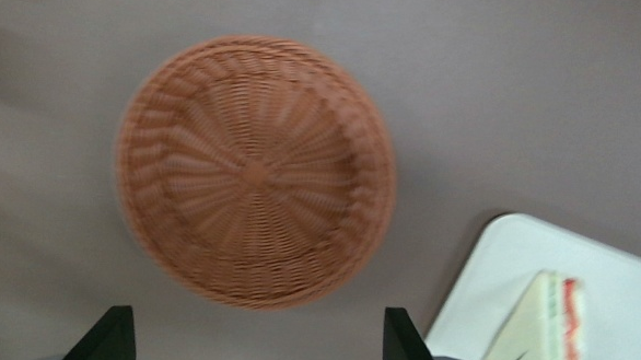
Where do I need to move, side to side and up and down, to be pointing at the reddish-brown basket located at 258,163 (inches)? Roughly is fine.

1 inch to the left, 1 inch up

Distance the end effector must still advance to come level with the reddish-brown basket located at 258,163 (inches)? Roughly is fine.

13 inches

